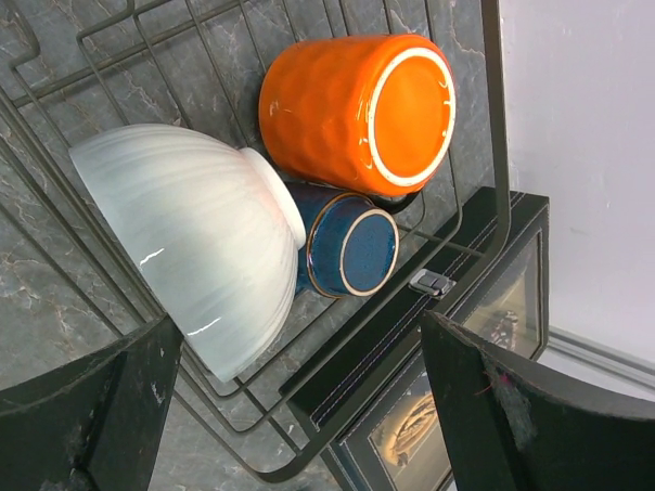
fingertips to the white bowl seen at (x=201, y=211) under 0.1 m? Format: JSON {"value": true}
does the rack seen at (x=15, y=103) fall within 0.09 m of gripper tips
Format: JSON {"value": false}
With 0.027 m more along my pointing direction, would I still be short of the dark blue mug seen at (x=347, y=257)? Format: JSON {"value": true}
